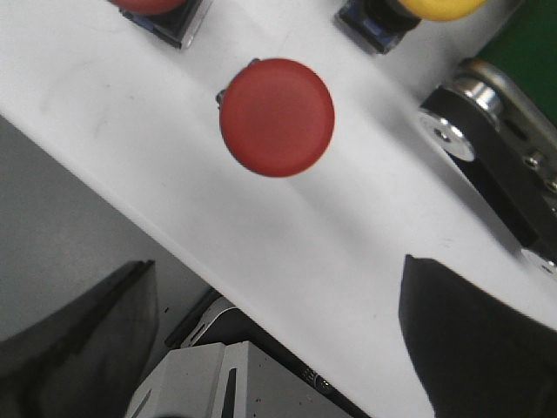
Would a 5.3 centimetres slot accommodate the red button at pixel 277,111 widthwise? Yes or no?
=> Yes
